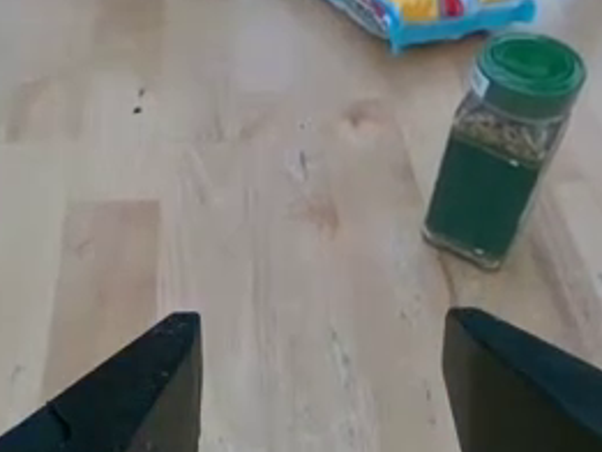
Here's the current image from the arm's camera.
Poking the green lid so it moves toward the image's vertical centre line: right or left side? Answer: right
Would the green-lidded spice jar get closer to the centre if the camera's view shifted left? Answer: no
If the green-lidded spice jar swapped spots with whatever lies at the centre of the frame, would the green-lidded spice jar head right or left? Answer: left
